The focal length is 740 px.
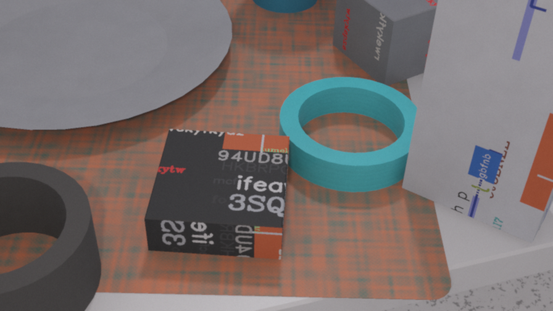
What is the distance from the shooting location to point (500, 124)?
43.5 cm

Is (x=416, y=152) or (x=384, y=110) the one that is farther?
(x=384, y=110)

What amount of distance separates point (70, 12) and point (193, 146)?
0.25 meters

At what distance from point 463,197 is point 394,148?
57 millimetres

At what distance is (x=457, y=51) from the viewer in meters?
0.42

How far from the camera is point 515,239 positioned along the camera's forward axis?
0.47m

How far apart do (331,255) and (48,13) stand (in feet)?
1.20

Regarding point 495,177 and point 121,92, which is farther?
point 121,92

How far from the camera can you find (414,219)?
19.07 inches

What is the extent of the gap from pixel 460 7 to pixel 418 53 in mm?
188

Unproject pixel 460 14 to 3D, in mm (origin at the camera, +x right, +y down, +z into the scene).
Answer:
(102, -78, 409)

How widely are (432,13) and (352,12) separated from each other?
65 millimetres

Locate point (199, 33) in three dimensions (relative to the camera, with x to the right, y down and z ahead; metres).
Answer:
(-0.065, -0.104, 0.629)

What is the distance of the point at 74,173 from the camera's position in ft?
1.67

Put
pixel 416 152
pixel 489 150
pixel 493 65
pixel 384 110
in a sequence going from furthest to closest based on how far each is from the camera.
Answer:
pixel 384 110 → pixel 416 152 → pixel 489 150 → pixel 493 65

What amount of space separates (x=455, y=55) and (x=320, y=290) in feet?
0.52

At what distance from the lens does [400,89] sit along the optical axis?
595 mm

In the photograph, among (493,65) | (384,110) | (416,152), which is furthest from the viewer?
(384,110)

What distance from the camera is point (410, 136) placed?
1.679ft

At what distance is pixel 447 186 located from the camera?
48.3cm

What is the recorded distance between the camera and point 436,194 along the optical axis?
49.2 centimetres

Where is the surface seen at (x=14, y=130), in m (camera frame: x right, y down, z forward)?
(-0.192, -0.018, 0.542)

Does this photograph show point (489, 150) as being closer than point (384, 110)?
Yes
